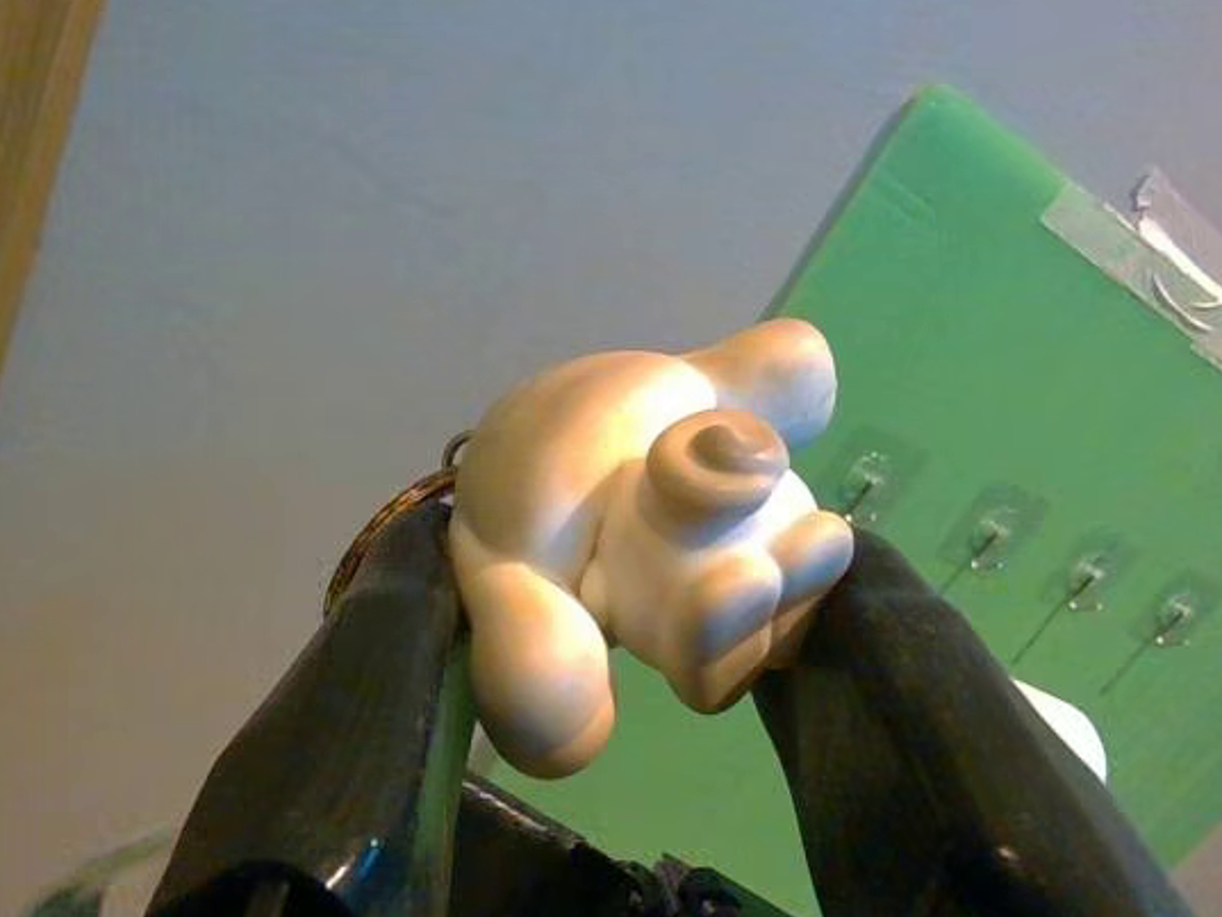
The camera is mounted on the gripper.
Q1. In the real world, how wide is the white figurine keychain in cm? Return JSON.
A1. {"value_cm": 3.4}

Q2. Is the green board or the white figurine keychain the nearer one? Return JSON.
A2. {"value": "white figurine keychain"}

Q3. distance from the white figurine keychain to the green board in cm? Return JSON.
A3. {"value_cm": 43.8}

